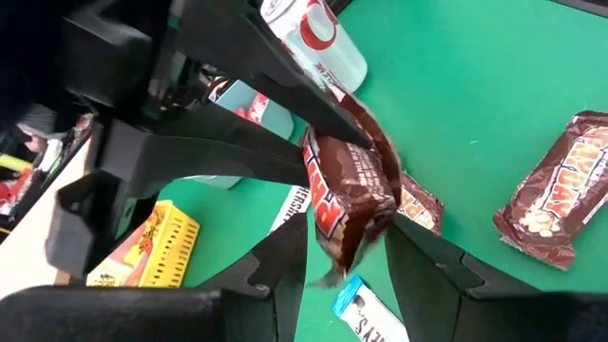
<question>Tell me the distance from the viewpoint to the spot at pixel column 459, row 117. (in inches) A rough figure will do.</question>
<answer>About 10 inches from the camera.</answer>
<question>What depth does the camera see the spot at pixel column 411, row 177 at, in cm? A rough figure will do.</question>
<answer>26 centimetres or so.</answer>
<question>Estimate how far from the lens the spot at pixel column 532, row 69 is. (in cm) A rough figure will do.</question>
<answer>Maybe 24 centimetres.</answer>
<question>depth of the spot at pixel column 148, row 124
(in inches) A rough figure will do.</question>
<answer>4 inches.</answer>
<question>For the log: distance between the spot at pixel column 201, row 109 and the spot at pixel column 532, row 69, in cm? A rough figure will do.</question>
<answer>I get 25 centimetres.</answer>
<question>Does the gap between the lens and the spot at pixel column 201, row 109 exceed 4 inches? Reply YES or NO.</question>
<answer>YES</answer>
